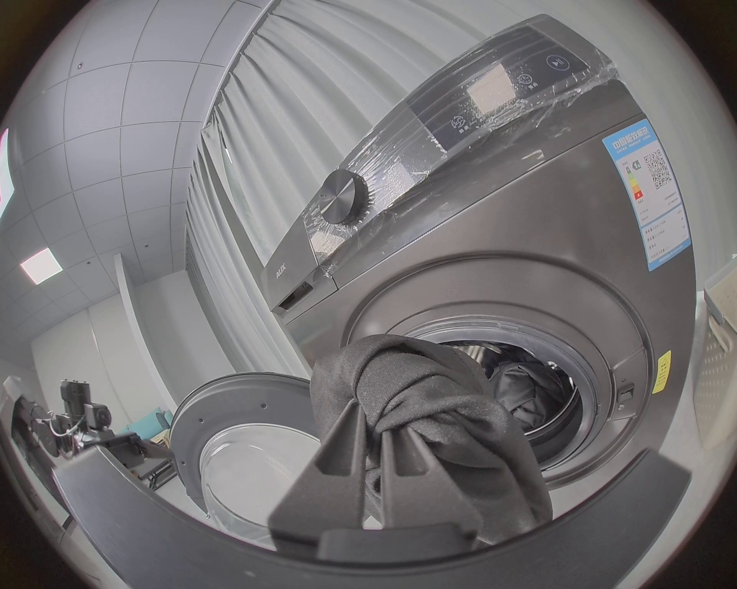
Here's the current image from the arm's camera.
[request] How much extra distance from the camera does the drum at pixel (523, 384) have compared with point (497, 214)?
A) 0.09 m
B) 0.18 m
[reply] B
[request] Estimate how far from the lens the garment at pixel (430, 413) is.
A) 0.04 m
B) 0.07 m
[reply] B
[request] depth of point (224, 260)
A) 2.30 m
B) 0.66 m
C) 1.51 m
D) 1.00 m
[reply] C
[request] How far is point (472, 149) from me, looking through this camera?
A) 0.12 m
B) 0.21 m
C) 0.64 m
D) 0.37 m
[reply] A
